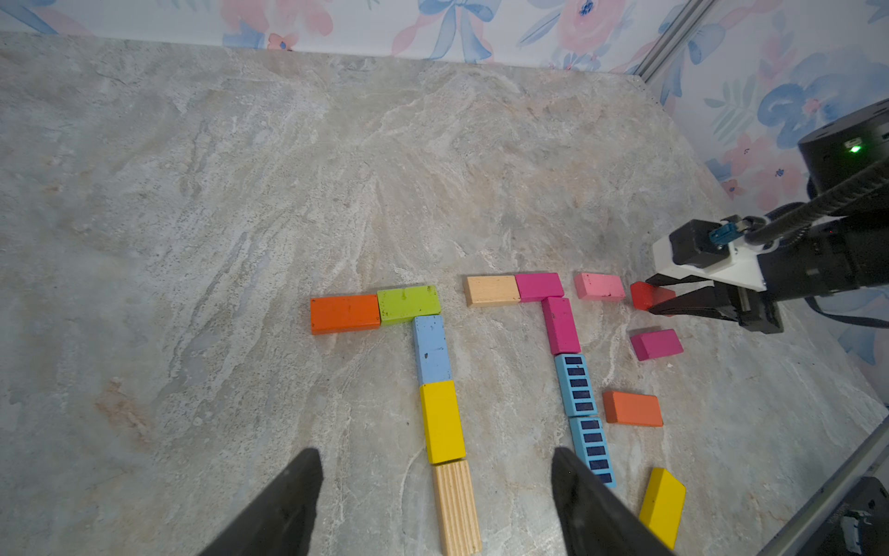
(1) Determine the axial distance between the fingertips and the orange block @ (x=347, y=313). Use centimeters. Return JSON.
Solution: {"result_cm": 18.2}
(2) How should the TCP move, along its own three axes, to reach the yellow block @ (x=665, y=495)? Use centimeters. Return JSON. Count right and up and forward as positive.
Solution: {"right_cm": 22.0, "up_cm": -21.9, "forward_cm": 11.9}
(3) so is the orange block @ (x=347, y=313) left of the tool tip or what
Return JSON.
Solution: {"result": true}
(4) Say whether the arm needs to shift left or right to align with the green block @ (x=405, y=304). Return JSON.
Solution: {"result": "left"}
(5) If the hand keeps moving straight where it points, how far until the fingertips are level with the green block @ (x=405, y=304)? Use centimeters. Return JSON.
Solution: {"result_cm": 20.2}
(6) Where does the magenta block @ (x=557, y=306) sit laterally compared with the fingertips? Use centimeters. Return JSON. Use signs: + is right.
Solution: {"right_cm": 13.6}
